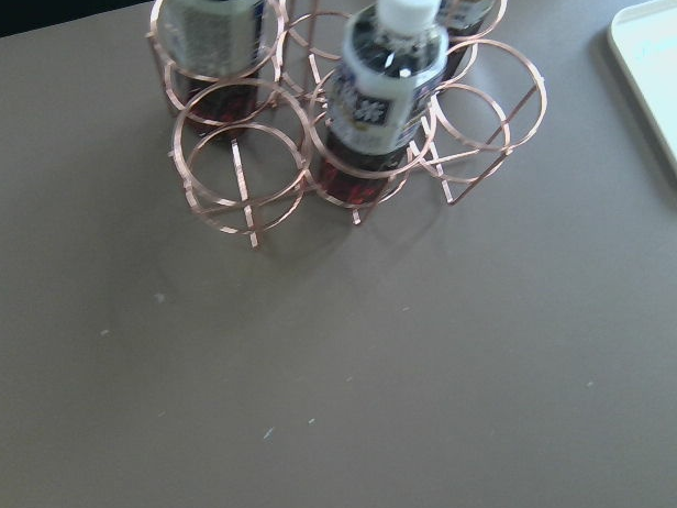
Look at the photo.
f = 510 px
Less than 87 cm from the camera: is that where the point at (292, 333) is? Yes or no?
Yes.
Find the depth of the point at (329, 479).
39.1 cm or so.
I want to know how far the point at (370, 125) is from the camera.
Roughly 31.6 cm from the viewpoint.
